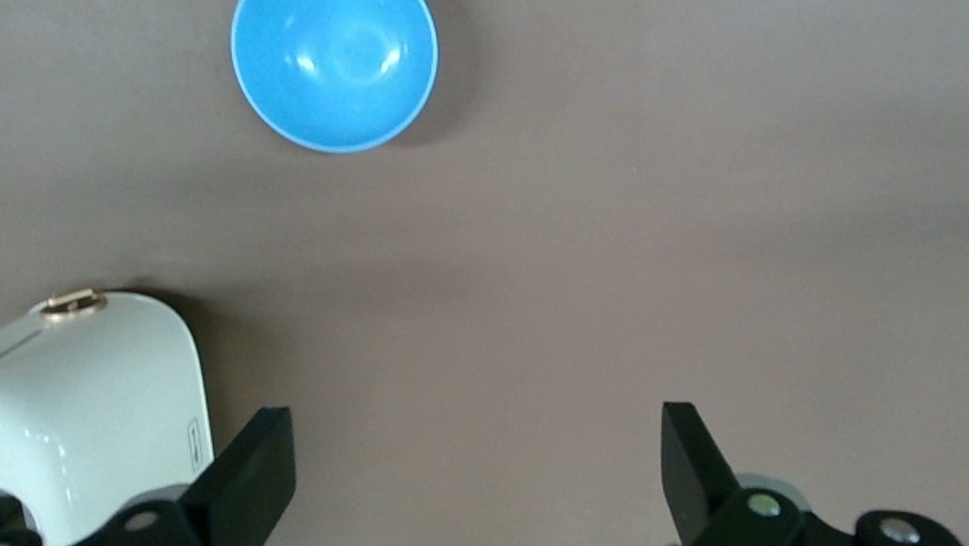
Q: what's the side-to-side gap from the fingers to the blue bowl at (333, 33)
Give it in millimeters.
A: left: 126 millimeters
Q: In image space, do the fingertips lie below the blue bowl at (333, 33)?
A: yes
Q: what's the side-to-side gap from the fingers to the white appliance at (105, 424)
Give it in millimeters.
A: left: 250 millimeters
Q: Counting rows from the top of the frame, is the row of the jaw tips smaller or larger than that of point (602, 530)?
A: smaller
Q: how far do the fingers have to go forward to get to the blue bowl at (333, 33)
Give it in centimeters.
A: 30.3 centimeters
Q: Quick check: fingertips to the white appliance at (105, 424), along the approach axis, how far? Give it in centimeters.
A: 21.3 centimeters
